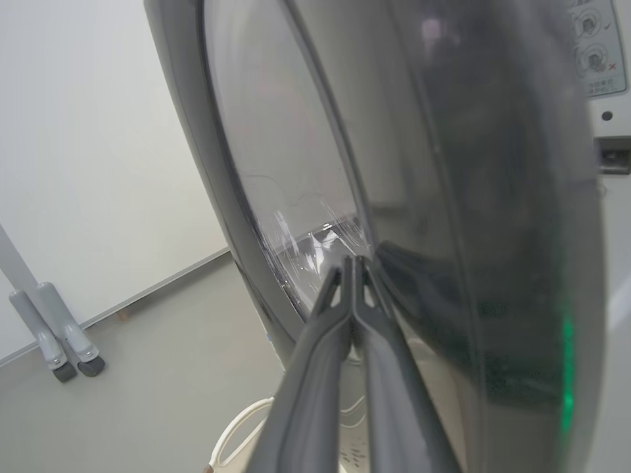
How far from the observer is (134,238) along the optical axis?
1085 millimetres

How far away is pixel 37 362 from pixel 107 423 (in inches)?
23.67

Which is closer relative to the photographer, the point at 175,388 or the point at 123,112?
the point at 175,388

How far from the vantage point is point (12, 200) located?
88.7 centimetres

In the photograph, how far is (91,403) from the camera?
829 mm

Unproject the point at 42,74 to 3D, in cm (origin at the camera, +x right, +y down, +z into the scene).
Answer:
(-71.3, -42.3, 88.0)

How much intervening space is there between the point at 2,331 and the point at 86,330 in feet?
0.793

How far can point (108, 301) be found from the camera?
107.5cm

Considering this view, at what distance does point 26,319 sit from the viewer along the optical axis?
3.082 ft

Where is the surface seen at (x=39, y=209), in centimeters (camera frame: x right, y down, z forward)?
(-76.7, -7.5, 92.7)

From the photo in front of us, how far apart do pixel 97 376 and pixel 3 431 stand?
0.823ft

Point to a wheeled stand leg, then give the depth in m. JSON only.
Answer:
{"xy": [50, 343], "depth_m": 0.957}

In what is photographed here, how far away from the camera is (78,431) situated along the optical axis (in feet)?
2.441

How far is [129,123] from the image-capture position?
1.002m

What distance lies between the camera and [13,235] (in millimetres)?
898

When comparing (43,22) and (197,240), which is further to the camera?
(197,240)

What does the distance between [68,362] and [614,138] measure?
125.8cm

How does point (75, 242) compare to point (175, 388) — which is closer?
point (175, 388)
